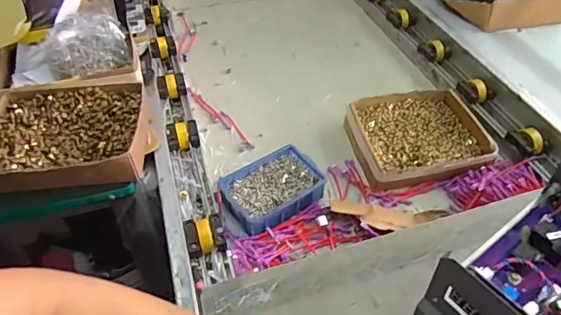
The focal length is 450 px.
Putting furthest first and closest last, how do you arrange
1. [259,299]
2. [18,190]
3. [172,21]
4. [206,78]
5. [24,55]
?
[172,21] > [206,78] > [24,55] > [18,190] > [259,299]

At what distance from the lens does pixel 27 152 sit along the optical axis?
632mm

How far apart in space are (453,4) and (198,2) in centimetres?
65.9

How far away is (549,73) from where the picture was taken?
84.9 centimetres

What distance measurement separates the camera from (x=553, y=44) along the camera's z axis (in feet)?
3.995

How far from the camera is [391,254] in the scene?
1.876 ft

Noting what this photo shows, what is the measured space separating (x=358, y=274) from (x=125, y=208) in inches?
13.60

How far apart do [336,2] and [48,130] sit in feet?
2.620

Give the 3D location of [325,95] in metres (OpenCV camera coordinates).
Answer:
(0.093, -0.128, 0.919)

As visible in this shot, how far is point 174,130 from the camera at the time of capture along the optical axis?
0.763 metres

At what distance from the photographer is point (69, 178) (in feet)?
2.022

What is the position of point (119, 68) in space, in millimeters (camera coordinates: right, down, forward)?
(-267, -149, 741)

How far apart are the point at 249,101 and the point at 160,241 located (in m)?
0.355

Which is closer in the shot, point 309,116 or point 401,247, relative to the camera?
point 401,247

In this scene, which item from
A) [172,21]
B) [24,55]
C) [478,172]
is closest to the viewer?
[478,172]

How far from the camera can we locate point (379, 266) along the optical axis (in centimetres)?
56.1

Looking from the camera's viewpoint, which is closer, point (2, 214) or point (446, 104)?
point (2, 214)

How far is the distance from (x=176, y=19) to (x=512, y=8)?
78.5 centimetres

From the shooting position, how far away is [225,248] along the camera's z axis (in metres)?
0.618

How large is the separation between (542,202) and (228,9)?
93.8 cm

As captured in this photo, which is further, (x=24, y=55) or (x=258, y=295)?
(x=24, y=55)

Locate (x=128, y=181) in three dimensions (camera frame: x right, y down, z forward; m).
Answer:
(-0.214, 0.033, 0.638)

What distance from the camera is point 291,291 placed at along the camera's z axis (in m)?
0.537
